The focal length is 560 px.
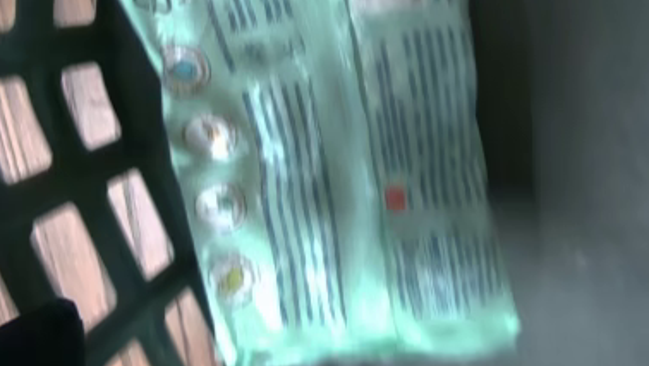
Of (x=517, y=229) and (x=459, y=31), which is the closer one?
(x=459, y=31)

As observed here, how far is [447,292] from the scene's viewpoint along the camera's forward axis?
0.138 m

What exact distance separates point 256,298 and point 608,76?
0.343 feet

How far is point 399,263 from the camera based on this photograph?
13.8 cm

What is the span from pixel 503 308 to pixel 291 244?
0.055 meters

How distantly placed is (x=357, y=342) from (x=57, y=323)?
0.257 ft

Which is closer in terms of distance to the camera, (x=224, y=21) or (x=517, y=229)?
(x=224, y=21)

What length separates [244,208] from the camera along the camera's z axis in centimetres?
14.0

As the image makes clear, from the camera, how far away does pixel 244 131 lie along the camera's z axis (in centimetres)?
13.3

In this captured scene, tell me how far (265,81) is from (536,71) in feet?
0.220

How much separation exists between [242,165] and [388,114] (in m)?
0.038

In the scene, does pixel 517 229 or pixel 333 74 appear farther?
pixel 517 229

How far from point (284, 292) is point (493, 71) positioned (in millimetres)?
78

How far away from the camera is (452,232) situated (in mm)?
134

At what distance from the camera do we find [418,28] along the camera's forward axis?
118 mm

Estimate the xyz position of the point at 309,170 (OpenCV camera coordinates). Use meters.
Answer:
(-0.003, -0.003, 0.133)

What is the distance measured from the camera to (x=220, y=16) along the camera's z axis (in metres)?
0.125

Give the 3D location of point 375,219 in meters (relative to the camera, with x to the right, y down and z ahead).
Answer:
(0.012, 0.008, 0.135)

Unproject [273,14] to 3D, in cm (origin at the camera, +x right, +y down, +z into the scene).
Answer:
(-1.1, -3.8, 12.3)

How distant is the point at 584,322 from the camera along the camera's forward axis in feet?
0.495

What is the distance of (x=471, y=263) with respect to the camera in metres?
0.136
